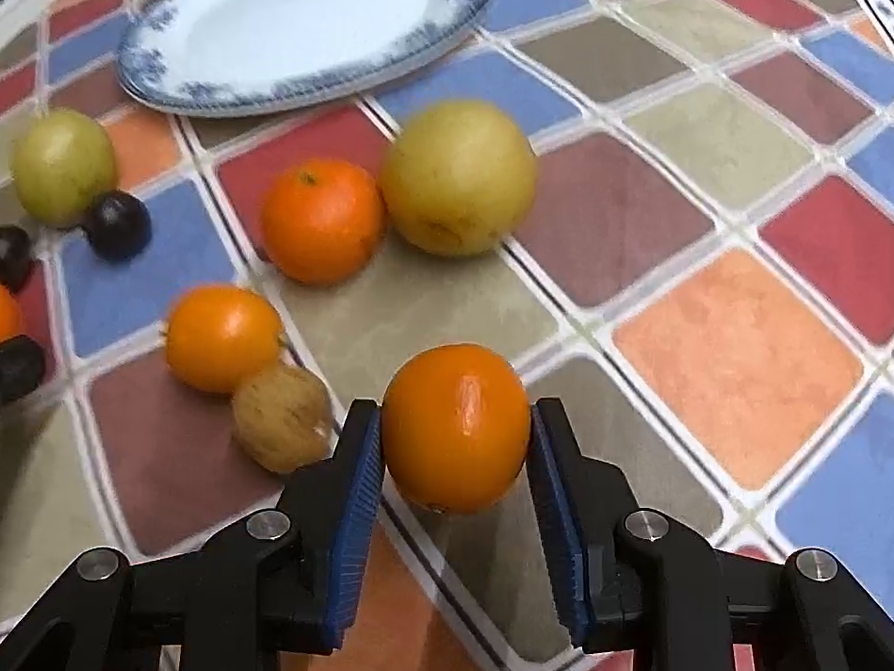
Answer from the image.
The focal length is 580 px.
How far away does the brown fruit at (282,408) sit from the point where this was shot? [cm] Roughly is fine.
The distance from the camera to the brown fruit at (282,408) is 14 centimetres.
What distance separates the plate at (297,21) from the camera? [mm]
In this image, the depth of the plate at (297,21) is roughly 293 millimetres.
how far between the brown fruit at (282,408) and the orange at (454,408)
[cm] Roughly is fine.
The real-world distance between the brown fruit at (282,408) and the orange at (454,408) is approximately 6 centimetres.
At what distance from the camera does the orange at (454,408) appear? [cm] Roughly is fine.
Seen from the camera, the orange at (454,408) lies at a depth of 10 centimetres.
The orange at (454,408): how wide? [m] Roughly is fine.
Measured across, the orange at (454,408) comes to 0.03 metres.
